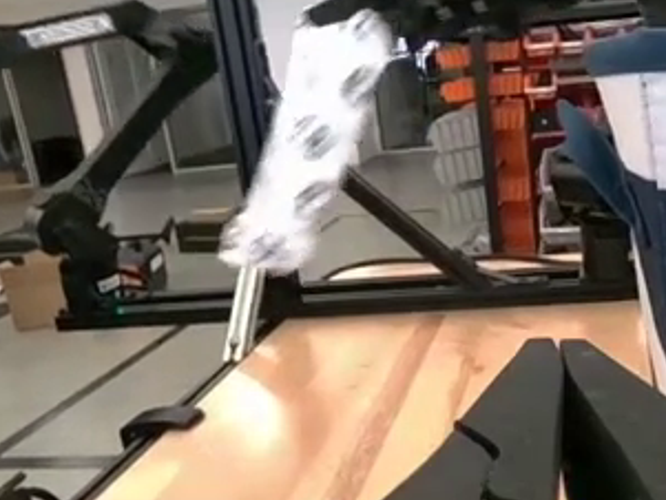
Prompt: what depth is the spot at [498, 182] at
Tell me briefly.
Response: 274.6 cm, roughly.

Prompt: What depth does the camera see the spot at [618, 89] at? Tell me briefly.
Response: Around 16.5 cm.

Prompt: The spot at [308, 445] further away than the spot at [448, 202]? Yes or no?
Response: No.

